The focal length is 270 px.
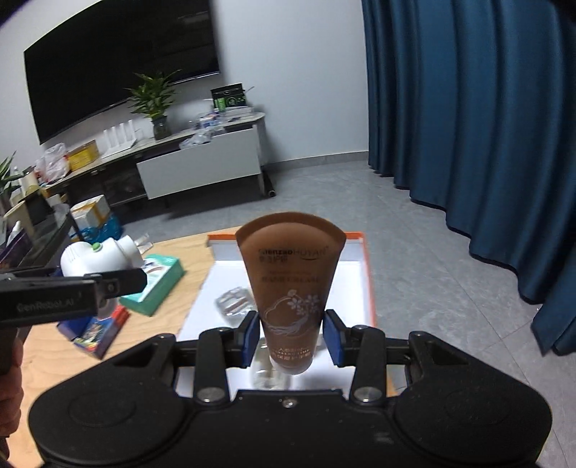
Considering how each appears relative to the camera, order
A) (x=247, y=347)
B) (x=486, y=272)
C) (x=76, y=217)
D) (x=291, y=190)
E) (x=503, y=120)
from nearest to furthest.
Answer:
1. (x=247, y=347)
2. (x=503, y=120)
3. (x=486, y=272)
4. (x=76, y=217)
5. (x=291, y=190)

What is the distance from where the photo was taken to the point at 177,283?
38.7 cm

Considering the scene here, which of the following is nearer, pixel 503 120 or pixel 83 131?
pixel 503 120

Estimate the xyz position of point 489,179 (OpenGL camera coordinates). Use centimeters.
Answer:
(76.3, 28.7, -80.4)

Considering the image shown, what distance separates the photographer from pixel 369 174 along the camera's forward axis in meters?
1.67

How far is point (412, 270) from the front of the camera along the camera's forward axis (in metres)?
0.93

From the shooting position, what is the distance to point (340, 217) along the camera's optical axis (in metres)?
1.28

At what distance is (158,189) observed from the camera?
125.3cm

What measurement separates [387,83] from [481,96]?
0.71 m

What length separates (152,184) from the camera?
122.7cm

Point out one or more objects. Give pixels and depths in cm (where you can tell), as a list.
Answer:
- brown tube (290, 284): 10.2 cm
- clear crinkled packet (234, 302)
- bright card pack (97, 329): 29.0 cm
- dark screen (119, 61): 104.3 cm

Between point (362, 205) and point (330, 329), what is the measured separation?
131.5 cm

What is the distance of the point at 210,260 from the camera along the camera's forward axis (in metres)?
0.42

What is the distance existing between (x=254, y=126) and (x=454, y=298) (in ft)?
3.91

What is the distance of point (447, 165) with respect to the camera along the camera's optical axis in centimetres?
111.1

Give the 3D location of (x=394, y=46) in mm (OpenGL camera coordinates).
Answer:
(574, 1167, -1102)

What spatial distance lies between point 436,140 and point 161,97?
145.1 cm

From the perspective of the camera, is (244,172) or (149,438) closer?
(149,438)
